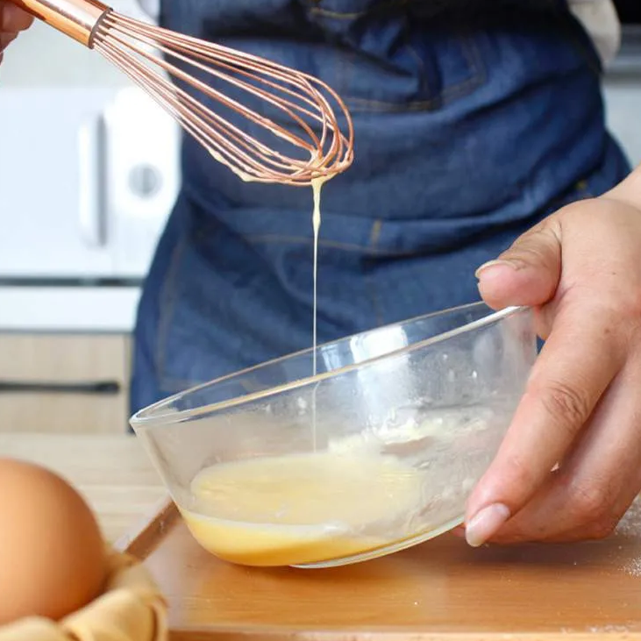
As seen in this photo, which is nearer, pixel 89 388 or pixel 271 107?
pixel 271 107

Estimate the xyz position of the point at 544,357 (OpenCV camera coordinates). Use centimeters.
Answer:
(11, 2, 54)

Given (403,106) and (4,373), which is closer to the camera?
(403,106)

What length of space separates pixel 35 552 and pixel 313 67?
623mm

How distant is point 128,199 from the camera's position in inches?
66.2

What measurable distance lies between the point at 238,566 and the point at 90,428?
1172mm

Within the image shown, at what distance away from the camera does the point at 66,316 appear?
5.35ft

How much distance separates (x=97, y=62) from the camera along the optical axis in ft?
6.37

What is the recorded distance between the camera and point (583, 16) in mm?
932

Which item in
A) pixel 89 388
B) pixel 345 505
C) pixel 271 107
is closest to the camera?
pixel 345 505

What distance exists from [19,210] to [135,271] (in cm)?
22

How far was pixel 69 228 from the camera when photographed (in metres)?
1.71

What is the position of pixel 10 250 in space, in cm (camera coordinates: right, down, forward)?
(-50, -11, 172)

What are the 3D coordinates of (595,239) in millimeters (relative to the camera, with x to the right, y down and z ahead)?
(149, -44, 575)

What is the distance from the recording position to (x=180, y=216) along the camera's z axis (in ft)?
3.29

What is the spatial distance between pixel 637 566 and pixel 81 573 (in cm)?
30

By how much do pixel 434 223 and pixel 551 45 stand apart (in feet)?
0.60

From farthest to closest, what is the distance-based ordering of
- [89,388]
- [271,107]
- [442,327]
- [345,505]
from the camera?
[89,388]
[271,107]
[442,327]
[345,505]

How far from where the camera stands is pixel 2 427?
1.68 m

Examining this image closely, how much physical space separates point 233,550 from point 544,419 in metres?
0.16

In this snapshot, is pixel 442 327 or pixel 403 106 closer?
pixel 442 327

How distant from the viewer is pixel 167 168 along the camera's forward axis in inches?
66.1

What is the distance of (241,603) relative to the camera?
486mm
